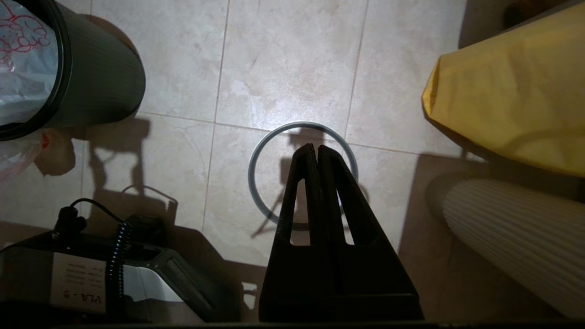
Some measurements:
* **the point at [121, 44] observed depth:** 60.4 cm
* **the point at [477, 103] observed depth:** 51.9 cm
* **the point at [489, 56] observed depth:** 47.6 cm
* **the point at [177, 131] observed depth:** 68.7 cm
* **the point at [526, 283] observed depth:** 41.8 cm
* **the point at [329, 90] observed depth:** 66.8 cm
